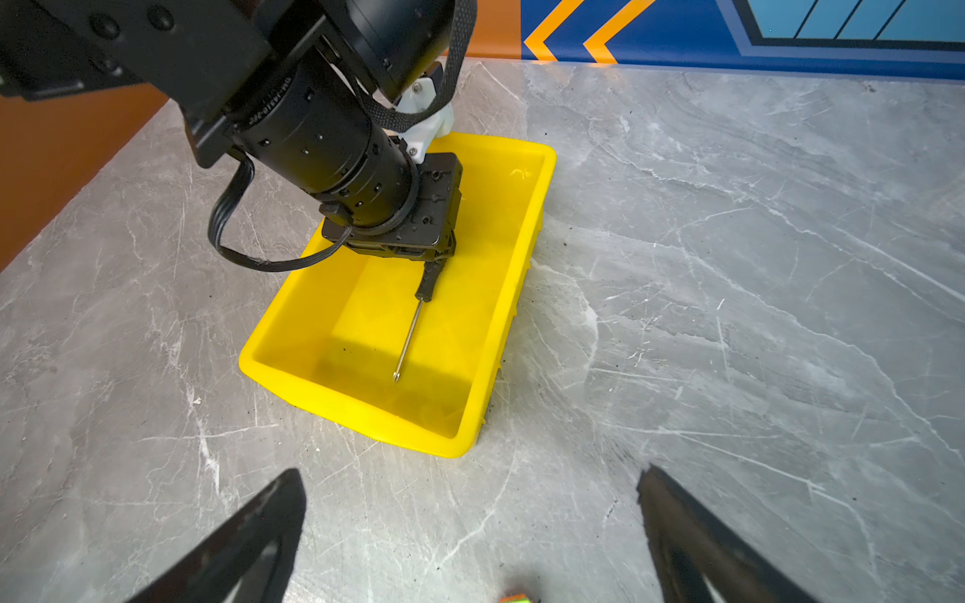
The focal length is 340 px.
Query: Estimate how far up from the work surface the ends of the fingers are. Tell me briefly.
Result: I'd estimate 17.6 cm.
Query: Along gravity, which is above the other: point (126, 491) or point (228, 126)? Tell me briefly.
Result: Point (228, 126) is higher.
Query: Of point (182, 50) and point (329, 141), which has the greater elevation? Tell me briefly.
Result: Point (182, 50) is higher.
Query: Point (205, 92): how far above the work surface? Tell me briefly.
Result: Its height is 22.4 cm.
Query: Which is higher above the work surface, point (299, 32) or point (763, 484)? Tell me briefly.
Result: Point (299, 32) is higher.
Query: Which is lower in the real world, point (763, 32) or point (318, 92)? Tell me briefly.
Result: Point (763, 32) is lower.
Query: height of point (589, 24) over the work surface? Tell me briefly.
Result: Its height is 2.4 cm.
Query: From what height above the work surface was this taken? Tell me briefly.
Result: It's 28.3 cm up.
